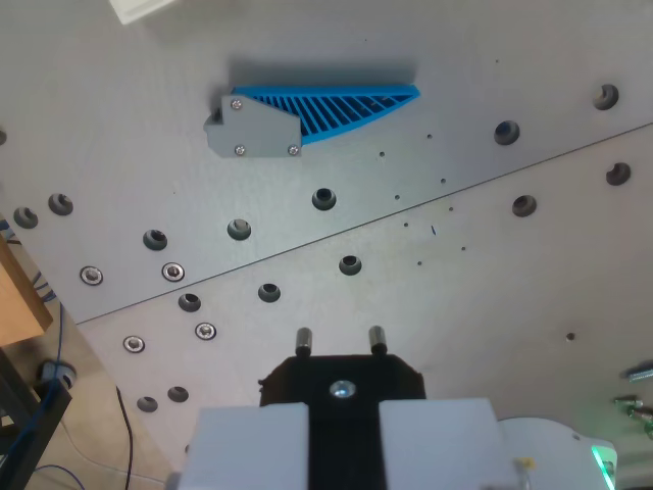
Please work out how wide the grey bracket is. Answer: Something like 3.8 cm.
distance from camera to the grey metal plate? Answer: The depth is 51.9 cm.
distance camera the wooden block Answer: Approximately 50.6 cm.
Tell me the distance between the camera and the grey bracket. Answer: Looks like 40.4 cm.
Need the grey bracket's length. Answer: Roughly 6.2 cm.
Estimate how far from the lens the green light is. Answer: Around 59.1 cm.
